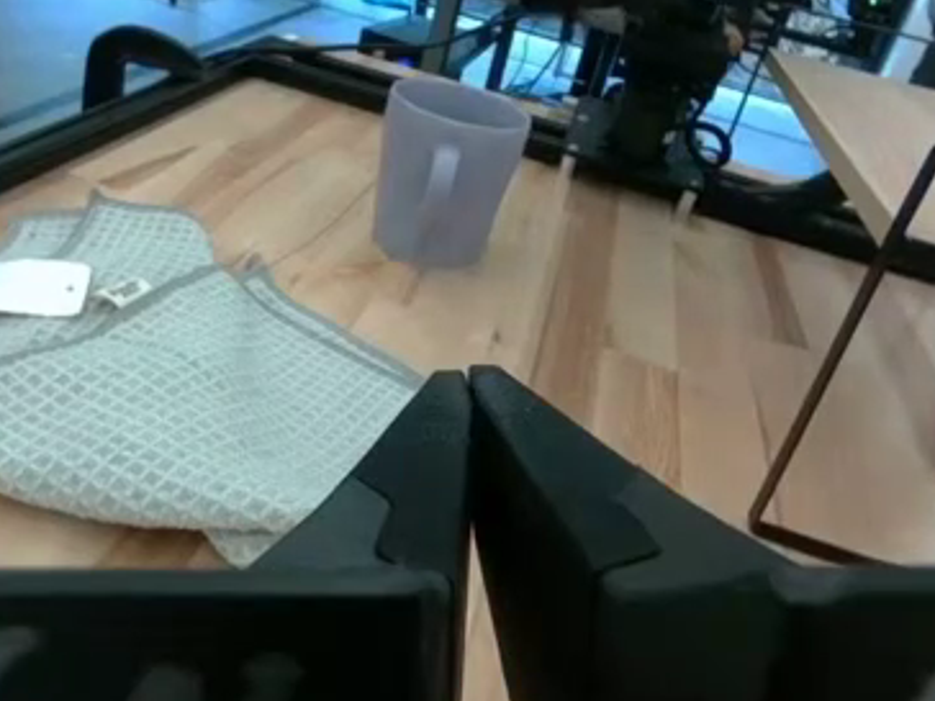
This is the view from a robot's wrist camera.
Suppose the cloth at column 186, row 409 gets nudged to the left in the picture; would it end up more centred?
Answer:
no
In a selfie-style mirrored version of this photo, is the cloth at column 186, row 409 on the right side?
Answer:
yes
